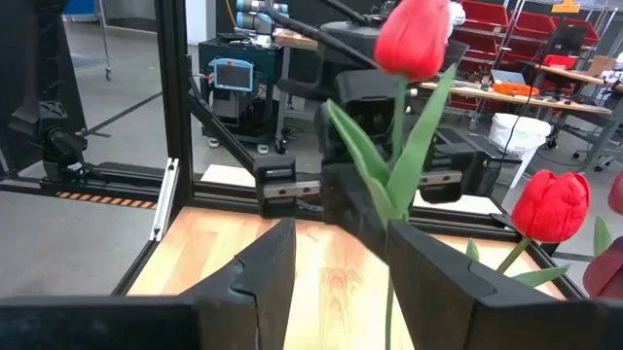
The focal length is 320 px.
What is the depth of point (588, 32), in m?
3.600
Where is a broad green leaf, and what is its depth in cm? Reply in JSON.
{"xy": [403, 183], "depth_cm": 18.0}
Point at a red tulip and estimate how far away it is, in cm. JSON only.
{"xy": [548, 217], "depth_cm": 18.8}
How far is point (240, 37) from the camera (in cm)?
243.2
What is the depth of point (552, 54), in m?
3.610
